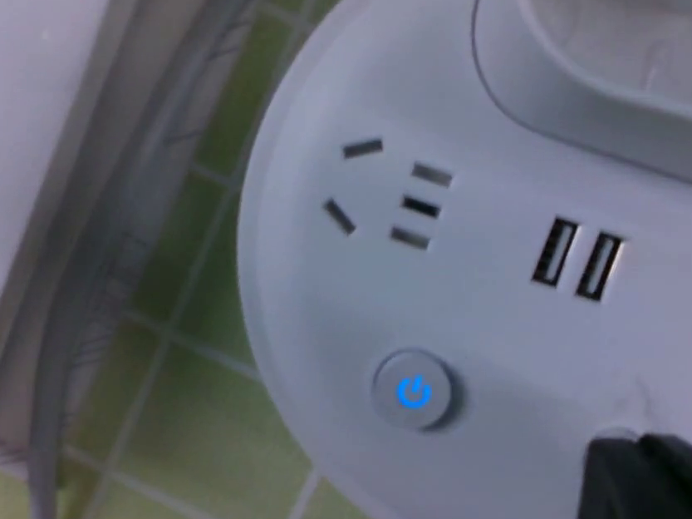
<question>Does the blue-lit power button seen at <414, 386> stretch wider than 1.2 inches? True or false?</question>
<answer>false</answer>
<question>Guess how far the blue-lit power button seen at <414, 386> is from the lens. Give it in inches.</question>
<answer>6.1</answer>
